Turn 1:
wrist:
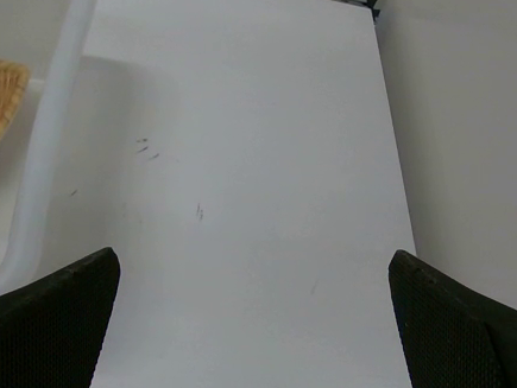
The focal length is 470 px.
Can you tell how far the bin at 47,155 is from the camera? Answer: roughly 31 centimetres
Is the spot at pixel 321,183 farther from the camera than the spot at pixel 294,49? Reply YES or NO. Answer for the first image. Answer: NO
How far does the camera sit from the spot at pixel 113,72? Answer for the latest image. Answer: roughly 51 centimetres
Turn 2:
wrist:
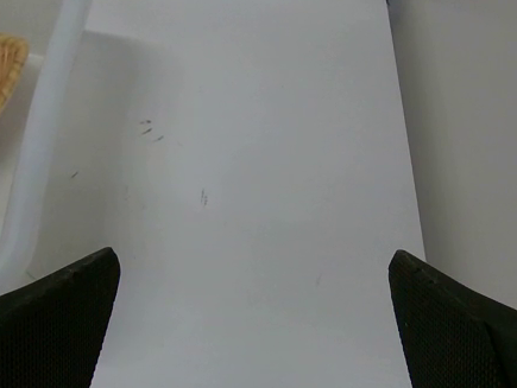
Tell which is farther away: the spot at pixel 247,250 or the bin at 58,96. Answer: the spot at pixel 247,250
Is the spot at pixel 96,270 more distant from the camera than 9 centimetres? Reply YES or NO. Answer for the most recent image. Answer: YES
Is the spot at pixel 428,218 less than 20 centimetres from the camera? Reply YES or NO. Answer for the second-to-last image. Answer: NO
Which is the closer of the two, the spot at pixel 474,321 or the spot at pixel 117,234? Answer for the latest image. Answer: the spot at pixel 474,321
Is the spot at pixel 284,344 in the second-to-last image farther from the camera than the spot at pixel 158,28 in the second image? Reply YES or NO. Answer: NO
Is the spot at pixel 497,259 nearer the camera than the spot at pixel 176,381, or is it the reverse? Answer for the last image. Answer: the spot at pixel 176,381
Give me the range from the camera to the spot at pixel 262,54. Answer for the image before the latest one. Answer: roughly 57 centimetres
